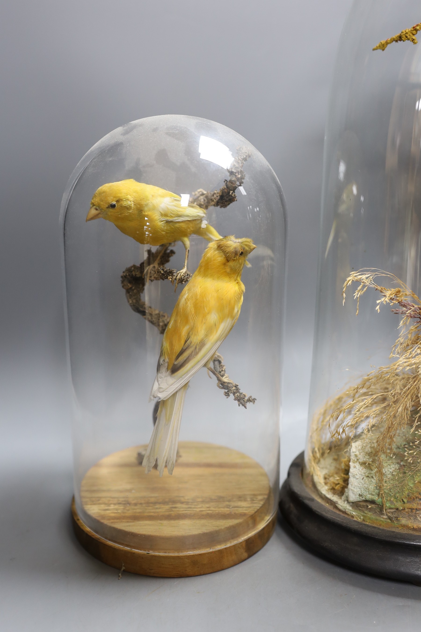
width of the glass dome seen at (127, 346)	11.9 cm
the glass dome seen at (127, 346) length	25.8 cm
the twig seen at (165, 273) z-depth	43.2 cm
